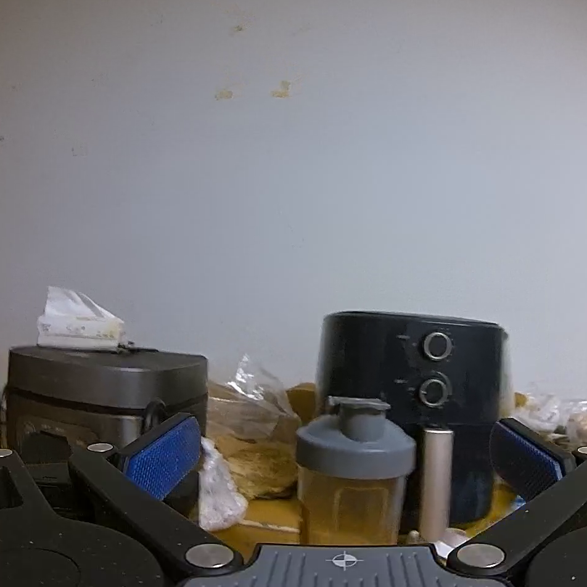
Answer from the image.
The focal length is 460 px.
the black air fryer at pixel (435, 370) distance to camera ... 558mm.
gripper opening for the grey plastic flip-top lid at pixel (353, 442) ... 59mm.
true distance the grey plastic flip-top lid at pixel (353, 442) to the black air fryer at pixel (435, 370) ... 261mm.
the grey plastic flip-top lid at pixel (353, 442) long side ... 90mm.
